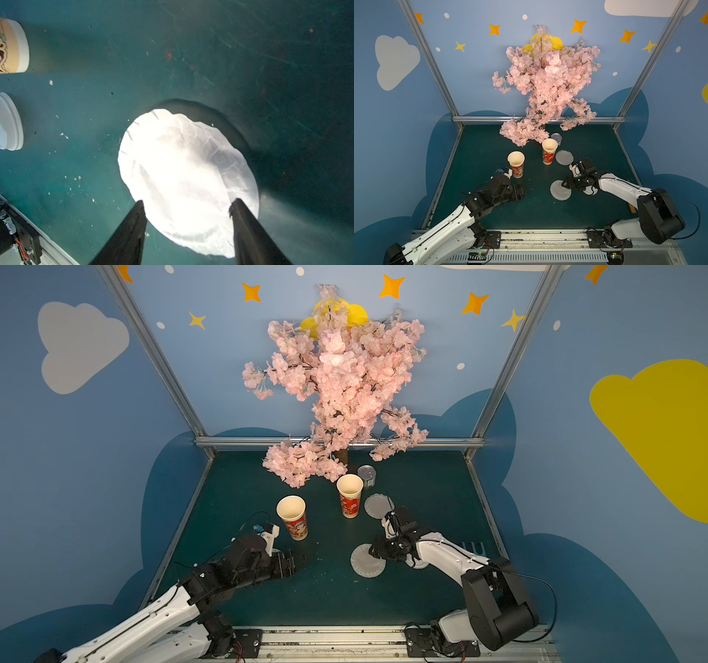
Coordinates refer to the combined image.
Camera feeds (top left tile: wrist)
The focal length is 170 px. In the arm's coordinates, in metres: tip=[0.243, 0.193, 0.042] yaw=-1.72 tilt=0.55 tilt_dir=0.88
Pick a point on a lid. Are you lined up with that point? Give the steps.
Lid: at (2, 121)
Spot straight below the gripper: (204, 188)
Gap right in the picture ≈ -0.312 m
Gap up in the picture ≈ 0.016 m
Picture right, in the arm's axes = (cos(yaw), sin(yaw)) = (cos(-1.72), sin(-1.72)) = (-0.149, -0.989)
Picture up, in the arm's axes = (-sin(yaw), cos(yaw)) = (0.989, -0.149)
Move = gap right · picture right + gap up · picture up = -0.312 · (-0.149, -0.989) + 0.016 · (0.989, -0.149) = (0.062, 0.306) m
Target = tip + move = (0.243, 0.193) + (0.062, 0.306) = (0.305, 0.499) m
Length of the move = √(0.062² + 0.306²) = 0.312 m
Lined up (within 0.02 m)? 0.312 ≥ 0.02, so no
